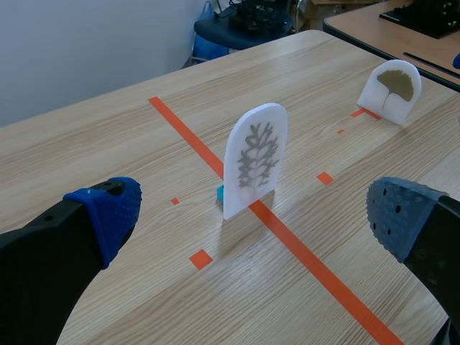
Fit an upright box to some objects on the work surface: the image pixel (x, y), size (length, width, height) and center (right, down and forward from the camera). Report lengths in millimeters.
white rounded board: [255, 146], [87, 15, 145], [29, -7, 326] mm

